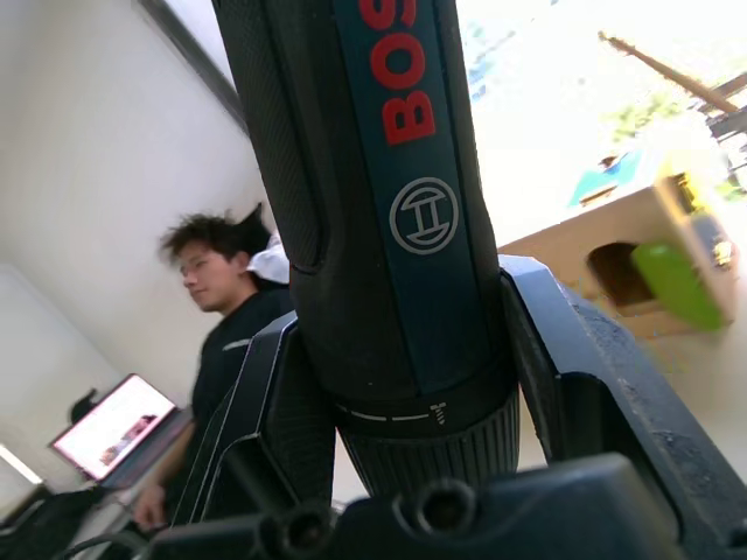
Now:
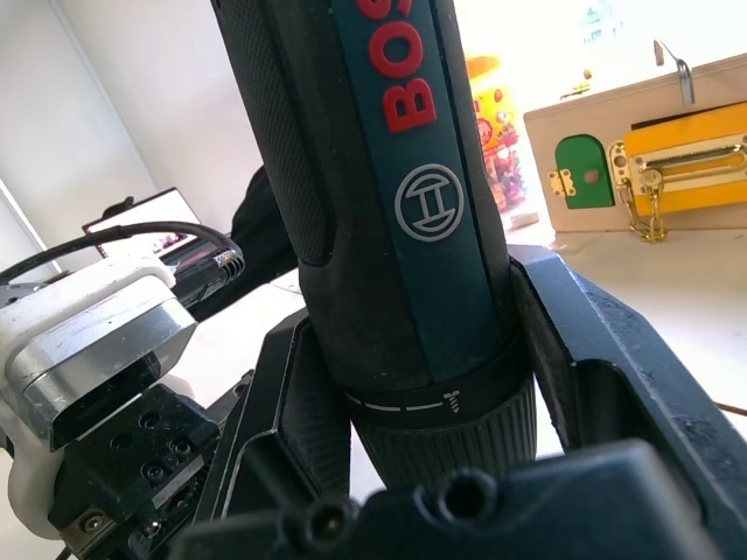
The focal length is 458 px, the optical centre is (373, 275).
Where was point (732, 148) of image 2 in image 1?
hidden
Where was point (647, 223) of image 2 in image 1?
hidden
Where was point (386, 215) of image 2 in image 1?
moved
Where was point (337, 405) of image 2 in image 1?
on the gripper
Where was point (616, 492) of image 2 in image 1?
on the gripper
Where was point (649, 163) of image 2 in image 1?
hidden
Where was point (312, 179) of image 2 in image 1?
on the gripper
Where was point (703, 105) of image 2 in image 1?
hidden
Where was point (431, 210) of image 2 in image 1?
moved
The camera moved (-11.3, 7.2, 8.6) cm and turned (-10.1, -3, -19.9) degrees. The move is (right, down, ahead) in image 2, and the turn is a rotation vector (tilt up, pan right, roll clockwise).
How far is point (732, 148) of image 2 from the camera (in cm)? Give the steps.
In image 1: hidden, so can't triangulate
Estimated depth ~ 33.9 cm
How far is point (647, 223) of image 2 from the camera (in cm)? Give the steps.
In image 1: hidden, so can't triangulate
Estimated depth ~ 40.7 cm
